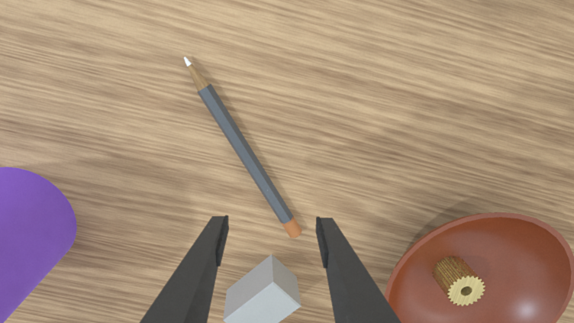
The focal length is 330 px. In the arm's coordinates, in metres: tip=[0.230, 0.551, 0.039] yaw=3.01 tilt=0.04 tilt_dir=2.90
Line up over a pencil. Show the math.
Pencil: at (244, 151)
Going straight down, the gripper lands at: (268, 167)
Offset right in the image ≈ -0.014 m
Offset up in the image ≈ 0.013 m
Image right, in the arm's axes = (cos(yaw), sin(yaw)) = (cos(3.01), sin(3.01)) = (-0.991, 0.131)
Image up, in the arm's axes = (-sin(yaw), cos(yaw)) = (-0.131, -0.991)
Move = offset right × image right + offset up × image up = -0.014 × (-0.991, 0.131) + 0.013 × (-0.131, -0.991) = (0.012, -0.015) m
New position = tip + move = (0.230, 0.551) + (0.012, -0.015) = (0.242, 0.536) m
Length of the move = √(0.012² + (-0.015)²) = 0.019 m
Lined up already (within 0.02 m)? 0.019 < 0.02, so yes
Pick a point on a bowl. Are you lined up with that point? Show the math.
Bowl: at (507, 269)
Going straight down, the gripper lands at: (268, 167)
Offset right in the image ≈ 0.159 m
Offset up in the image ≈ -0.072 m
Image right, in the arm's axes = (cos(yaw), sin(yaw)) = (cos(3.01), sin(3.01)) = (-0.991, 0.131)
Image up, in the arm's axes = (-sin(yaw), cos(yaw)) = (-0.131, -0.991)
Move = offset right × image right + offset up × image up = 0.159 × (-0.991, 0.131) + (-0.072) × (-0.131, -0.991) = (-0.148, 0.092) m
New position = tip + move = (0.230, 0.551) + (-0.148, 0.092) = (0.082, 0.643) m
Length of the move = √((-0.148)² + 0.092²) = 0.174 m
Lined up (within 0.02 m)? 0.174 ≥ 0.02, so no
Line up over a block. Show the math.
Block: at (262, 298)
Going straight down, the gripper lands at: (268, 167)
Offset right in the image ≈ -0.004 m
Offset up in the image ≈ -0.071 m
Image right, in the arm's axes = (cos(yaw), sin(yaw)) = (cos(3.01), sin(3.01)) = (-0.991, 0.131)
Image up, in the arm's axes = (-sin(yaw), cos(yaw)) = (-0.131, -0.991)
Move = offset right × image right + offset up × image up = -0.004 × (-0.991, 0.131) + (-0.071) × (-0.131, -0.991) = (0.013, 0.070) m
New position = tip + move = (0.230, 0.551) + (0.013, 0.070) = (0.243, 0.621) m
Length of the move = √(0.013² + 0.070²) = 0.071 m
Lined up already (within 0.02 m)? 0.071 ≥ 0.02, so no
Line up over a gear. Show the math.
Gear: at (458, 280)
Going straight down, the gripper lands at: (268, 167)
Offset right in the image ≈ 0.113 m
Offset up in the image ≈ -0.064 m
Image right, in the arm's axes = (cos(yaw), sin(yaw)) = (cos(3.01), sin(3.01)) = (-0.991, 0.131)
Image up, in the arm's axes = (-sin(yaw), cos(yaw)) = (-0.131, -0.991)
Move = offset right × image right + offset up × image up = 0.113 × (-0.991, 0.131) + (-0.064) × (-0.131, -0.991) = (-0.104, 0.078) m
New position = tip + move = (0.230, 0.551) + (-0.104, 0.078) = (0.126, 0.629) m
Length of the move = √((-0.104)² + 0.078²) = 0.130 m
Lined up already (within 0.02 m)? 0.130 ≥ 0.02, so no
